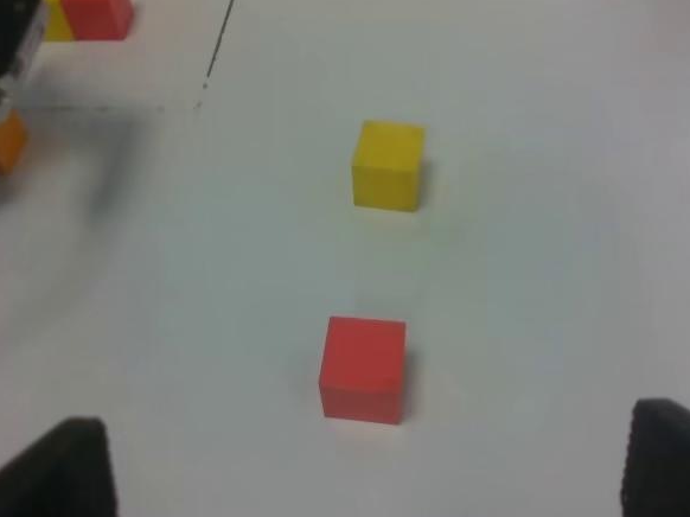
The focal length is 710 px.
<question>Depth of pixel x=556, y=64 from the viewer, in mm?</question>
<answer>Around 556 mm</answer>
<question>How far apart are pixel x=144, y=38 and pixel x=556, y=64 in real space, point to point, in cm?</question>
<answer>Around 33.5 cm</answer>
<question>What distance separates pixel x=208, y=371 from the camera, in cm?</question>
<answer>Around 39.8 cm</answer>
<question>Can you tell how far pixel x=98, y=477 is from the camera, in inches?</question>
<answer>Around 4.4 in</answer>
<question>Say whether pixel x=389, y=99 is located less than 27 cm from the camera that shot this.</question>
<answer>Nope</answer>
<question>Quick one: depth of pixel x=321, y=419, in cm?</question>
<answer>Around 37.8 cm</answer>
